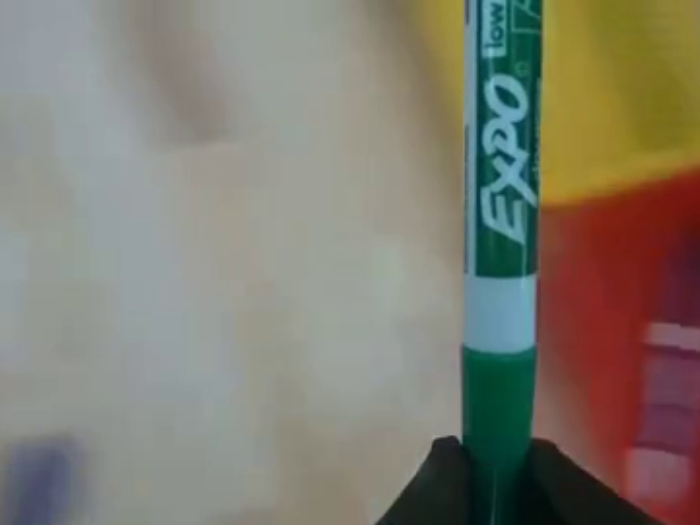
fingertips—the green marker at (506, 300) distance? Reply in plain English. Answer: Roughly 33 mm.
